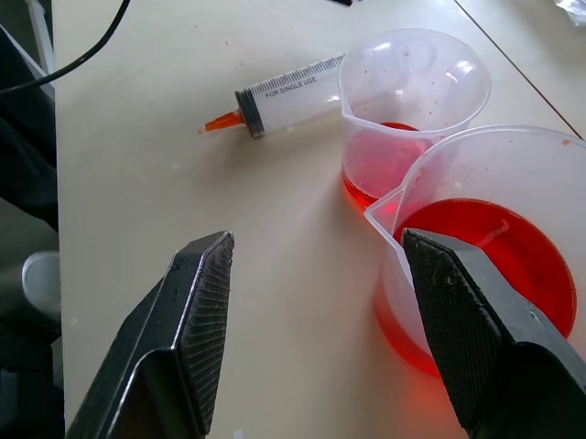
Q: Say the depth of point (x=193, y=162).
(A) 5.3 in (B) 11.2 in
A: B
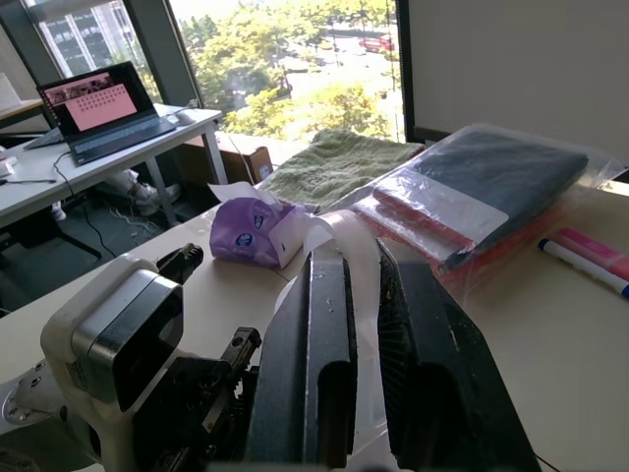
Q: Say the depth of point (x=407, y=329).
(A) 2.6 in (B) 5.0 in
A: A
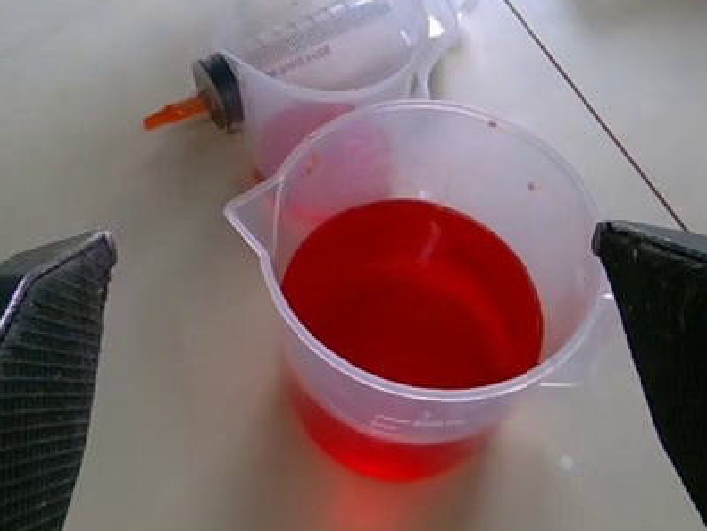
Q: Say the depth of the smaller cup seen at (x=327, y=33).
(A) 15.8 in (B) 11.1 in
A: B
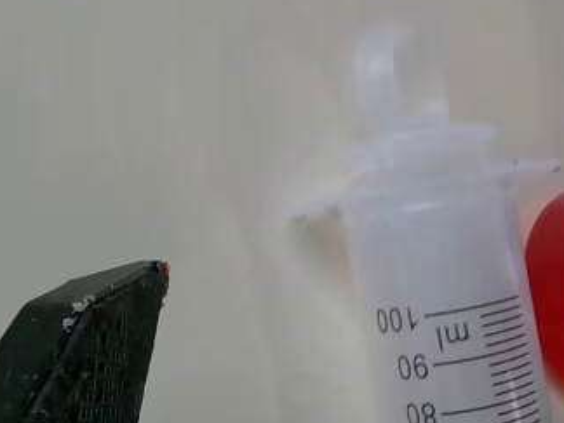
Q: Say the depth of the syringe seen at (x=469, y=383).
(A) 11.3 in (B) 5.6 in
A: B
